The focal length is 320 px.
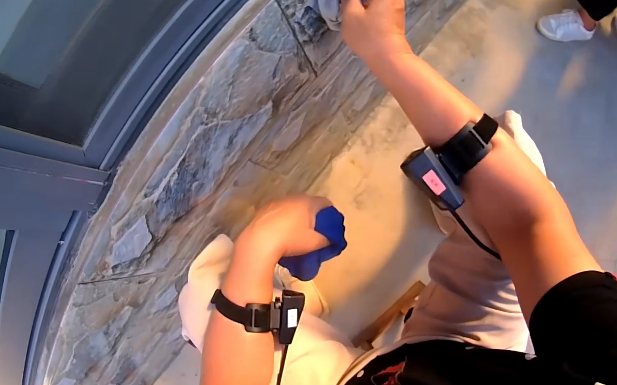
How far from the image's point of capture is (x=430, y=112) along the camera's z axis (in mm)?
283

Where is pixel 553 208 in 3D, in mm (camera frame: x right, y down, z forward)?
(234, 16, 240)

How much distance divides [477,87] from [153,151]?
2.726 ft

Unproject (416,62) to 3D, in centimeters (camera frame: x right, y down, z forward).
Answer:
(10.3, -12.5, 27.6)

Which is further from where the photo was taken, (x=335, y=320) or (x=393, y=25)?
(x=335, y=320)

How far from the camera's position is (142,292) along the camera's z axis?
0.458 meters

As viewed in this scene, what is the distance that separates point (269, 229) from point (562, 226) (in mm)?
322

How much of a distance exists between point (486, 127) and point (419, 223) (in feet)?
1.825

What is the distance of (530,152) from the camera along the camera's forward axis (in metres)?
0.319

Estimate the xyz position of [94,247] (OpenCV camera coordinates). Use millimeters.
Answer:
(-245, 63, 302)

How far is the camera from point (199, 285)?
1.355 feet

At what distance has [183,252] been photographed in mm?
500

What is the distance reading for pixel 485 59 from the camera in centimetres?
76.9

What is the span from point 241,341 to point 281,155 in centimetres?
32.7

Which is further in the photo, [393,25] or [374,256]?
[374,256]

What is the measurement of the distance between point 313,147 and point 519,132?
16.14 inches

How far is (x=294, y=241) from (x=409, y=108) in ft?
0.680

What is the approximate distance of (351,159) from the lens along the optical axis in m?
0.827

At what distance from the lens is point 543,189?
0.251 m

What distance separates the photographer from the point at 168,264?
476 mm
